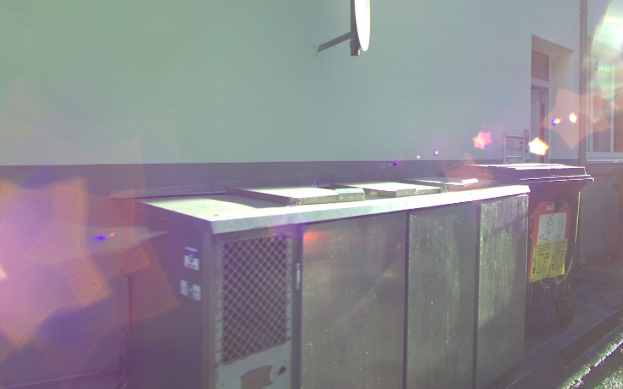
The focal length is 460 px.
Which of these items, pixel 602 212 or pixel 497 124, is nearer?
pixel 497 124

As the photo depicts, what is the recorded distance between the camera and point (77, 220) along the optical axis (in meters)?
2.19

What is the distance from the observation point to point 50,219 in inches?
84.0

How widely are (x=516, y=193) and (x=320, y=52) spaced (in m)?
1.56

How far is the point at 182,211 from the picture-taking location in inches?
94.5

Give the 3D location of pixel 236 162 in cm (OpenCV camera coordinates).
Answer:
(-43, -18, 267)

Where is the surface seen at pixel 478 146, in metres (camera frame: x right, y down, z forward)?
(1.59, -0.44, 4.23)

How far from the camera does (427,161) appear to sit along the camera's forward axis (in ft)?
12.2

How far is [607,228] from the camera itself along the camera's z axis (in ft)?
20.8

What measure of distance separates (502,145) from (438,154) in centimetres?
106

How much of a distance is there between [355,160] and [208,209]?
1192mm

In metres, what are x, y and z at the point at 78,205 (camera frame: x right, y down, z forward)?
(-1.05, 0.05, 2.18)

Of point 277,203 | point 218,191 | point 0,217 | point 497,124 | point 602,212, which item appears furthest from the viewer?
point 602,212

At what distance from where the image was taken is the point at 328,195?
8.53 feet

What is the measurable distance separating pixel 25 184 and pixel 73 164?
196mm

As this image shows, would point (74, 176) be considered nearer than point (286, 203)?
Yes

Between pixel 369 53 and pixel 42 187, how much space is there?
2.20 m

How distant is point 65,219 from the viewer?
215 cm

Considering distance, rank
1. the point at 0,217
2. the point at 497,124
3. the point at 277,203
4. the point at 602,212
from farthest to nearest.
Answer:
1. the point at 602,212
2. the point at 497,124
3. the point at 277,203
4. the point at 0,217

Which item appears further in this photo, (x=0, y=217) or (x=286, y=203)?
(x=286, y=203)

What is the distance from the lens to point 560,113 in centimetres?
569

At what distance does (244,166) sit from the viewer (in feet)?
8.87

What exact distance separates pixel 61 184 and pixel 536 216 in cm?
303
